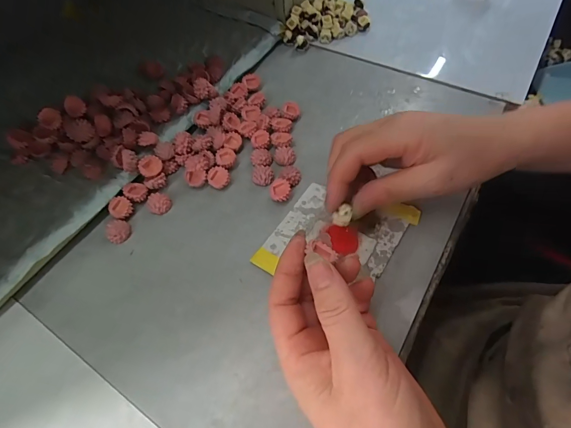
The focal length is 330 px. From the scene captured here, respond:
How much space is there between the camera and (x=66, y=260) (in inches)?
10.86

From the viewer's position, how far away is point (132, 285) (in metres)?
0.259

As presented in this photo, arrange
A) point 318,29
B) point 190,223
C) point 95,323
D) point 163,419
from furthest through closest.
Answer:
point 318,29, point 190,223, point 95,323, point 163,419

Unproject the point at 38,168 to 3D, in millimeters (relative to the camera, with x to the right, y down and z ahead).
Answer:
(-235, -43, 318)

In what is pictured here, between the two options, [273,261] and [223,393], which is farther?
[273,261]

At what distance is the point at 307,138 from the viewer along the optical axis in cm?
33.5

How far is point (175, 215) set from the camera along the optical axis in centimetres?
29.5

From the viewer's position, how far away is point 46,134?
0.306 metres

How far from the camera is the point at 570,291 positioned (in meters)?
0.236

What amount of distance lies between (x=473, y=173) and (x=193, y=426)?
246 millimetres

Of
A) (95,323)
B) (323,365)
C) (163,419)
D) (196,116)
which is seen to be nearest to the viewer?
(323,365)

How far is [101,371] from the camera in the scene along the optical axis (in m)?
0.229

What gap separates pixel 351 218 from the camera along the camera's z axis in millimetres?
239

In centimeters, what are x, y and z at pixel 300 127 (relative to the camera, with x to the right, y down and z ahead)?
(1.6, -8.9, 34.3)

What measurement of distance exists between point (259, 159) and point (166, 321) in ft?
0.522

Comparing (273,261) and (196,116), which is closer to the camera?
(273,261)

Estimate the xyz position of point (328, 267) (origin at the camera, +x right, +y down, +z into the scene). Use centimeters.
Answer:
(2.5, 3.0, 18.9)

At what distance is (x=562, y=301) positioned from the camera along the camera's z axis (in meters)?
0.240

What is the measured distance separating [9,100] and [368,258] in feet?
1.400

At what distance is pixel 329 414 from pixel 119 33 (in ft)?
1.864

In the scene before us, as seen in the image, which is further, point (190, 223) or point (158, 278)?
point (190, 223)

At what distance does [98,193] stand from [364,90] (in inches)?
11.34

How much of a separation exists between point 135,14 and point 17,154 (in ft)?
0.990
